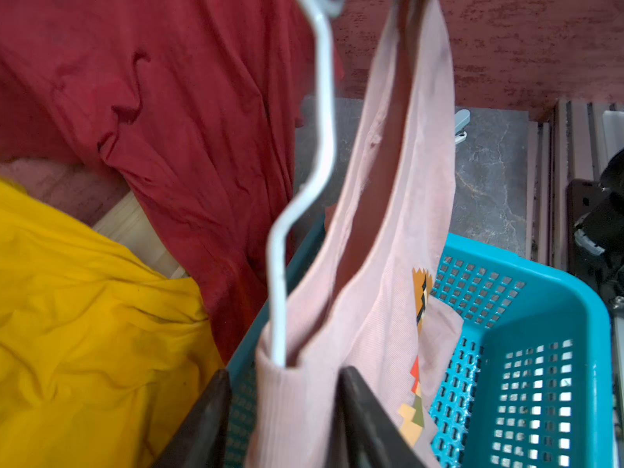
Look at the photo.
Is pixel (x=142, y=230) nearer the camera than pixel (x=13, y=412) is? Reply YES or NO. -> NO
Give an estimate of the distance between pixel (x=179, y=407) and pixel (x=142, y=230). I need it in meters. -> 0.323 metres
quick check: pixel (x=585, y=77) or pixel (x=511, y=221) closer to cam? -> pixel (x=511, y=221)
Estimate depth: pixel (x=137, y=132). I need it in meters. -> 0.353 metres
